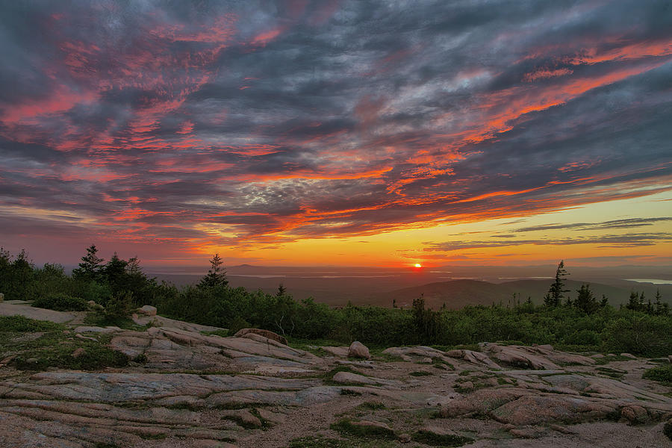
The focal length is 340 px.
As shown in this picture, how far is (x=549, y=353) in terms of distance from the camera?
1115 inches

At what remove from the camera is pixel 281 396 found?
13.4 meters

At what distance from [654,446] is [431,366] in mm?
12791

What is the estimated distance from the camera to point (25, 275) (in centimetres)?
4053

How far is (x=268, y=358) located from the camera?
2070cm

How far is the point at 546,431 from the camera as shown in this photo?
10.8 meters

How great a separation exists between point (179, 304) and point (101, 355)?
2966 cm

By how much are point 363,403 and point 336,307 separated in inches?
1226

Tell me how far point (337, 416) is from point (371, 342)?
26570mm

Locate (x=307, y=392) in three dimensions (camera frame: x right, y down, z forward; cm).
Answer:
(-120, 700, 1403)

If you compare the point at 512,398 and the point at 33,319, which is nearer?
the point at 512,398

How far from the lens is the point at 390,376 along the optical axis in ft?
61.7

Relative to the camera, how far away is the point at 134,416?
10.6 meters

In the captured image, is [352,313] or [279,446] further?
[352,313]

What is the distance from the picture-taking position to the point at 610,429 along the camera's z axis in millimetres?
10844

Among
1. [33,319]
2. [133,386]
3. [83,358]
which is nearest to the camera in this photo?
[133,386]

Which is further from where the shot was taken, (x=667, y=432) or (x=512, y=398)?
(x=512, y=398)

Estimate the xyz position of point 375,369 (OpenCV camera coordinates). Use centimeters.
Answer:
(242, 886, 2047)

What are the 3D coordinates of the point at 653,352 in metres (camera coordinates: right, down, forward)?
(29.10, 11.80, 30.91)

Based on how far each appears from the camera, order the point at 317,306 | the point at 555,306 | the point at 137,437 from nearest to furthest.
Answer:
the point at 137,437 → the point at 317,306 → the point at 555,306

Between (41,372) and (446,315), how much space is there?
130 ft

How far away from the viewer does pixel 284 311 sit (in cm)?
3819

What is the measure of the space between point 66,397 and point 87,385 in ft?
3.63
